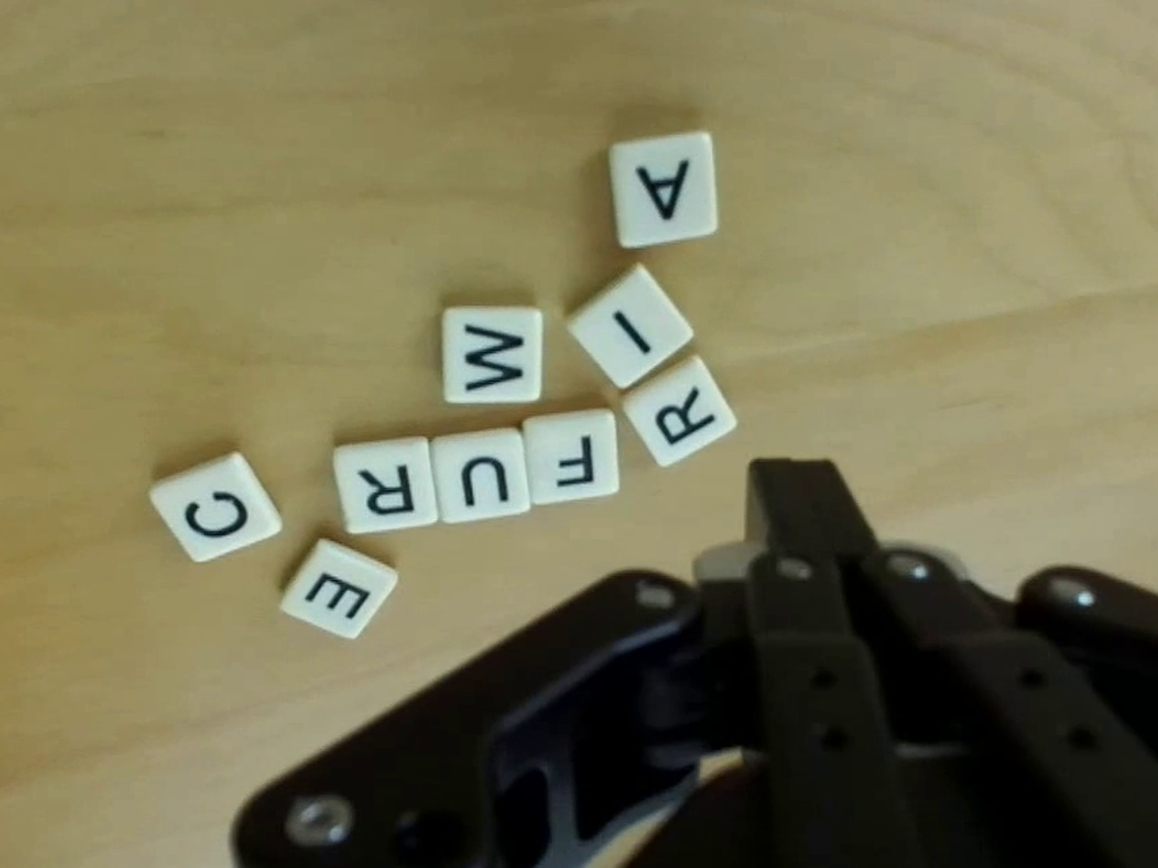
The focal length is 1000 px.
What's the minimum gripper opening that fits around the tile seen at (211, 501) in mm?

roughly 20 millimeters

